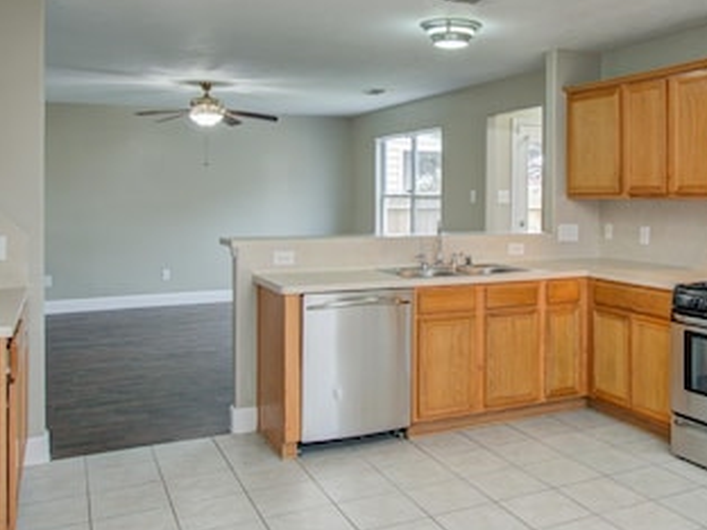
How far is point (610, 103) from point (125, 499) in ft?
11.4

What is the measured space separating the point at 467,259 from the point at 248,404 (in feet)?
5.15

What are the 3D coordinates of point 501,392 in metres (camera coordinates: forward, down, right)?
(4.48, 0.74, 0.87)

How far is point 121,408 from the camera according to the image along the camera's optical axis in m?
5.19

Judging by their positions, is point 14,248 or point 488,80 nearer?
point 14,248

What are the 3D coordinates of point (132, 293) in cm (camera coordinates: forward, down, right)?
(945, 30, -249)

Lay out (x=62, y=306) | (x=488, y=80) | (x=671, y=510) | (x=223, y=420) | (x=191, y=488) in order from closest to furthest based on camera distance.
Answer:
1. (x=671, y=510)
2. (x=191, y=488)
3. (x=223, y=420)
4. (x=488, y=80)
5. (x=62, y=306)

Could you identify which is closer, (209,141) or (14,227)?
(14,227)

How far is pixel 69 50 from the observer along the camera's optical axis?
5765 millimetres

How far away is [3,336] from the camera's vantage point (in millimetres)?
2859

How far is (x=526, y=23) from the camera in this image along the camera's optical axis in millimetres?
4437

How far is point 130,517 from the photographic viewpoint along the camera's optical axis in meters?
3.48

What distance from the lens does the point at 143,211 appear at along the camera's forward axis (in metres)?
9.44

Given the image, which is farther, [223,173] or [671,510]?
[223,173]

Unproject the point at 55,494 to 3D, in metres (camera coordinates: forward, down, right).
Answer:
(3.78, 1.01, -1.29)

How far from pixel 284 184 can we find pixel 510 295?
6050 mm

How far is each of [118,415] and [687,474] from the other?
131 inches

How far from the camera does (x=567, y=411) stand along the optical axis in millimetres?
4707

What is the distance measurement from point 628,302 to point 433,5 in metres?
2.01

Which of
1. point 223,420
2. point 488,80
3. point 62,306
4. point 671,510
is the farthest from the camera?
point 62,306

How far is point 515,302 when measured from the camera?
4.47 meters

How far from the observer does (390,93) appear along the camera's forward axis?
7.83 meters

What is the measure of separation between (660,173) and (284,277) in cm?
226
